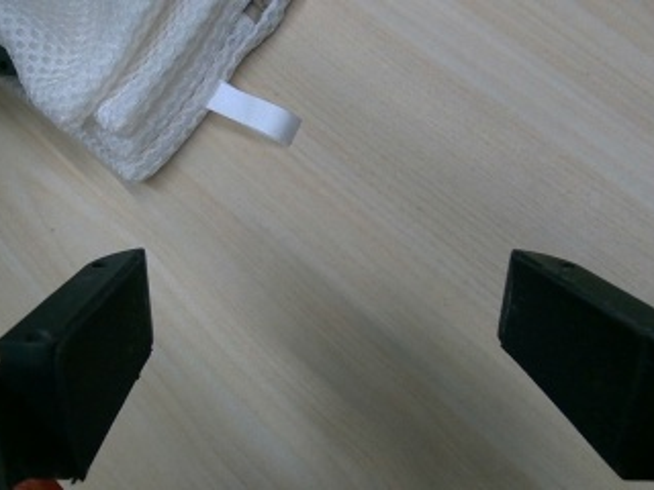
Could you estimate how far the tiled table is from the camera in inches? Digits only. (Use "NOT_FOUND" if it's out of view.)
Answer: NOT_FOUND
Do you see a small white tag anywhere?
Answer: yes
